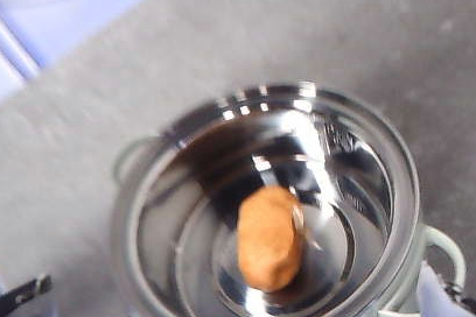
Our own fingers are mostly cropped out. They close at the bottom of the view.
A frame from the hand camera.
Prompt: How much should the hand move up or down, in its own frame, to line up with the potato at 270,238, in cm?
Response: 11.3 cm down

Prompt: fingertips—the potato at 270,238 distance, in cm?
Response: 28.8 cm

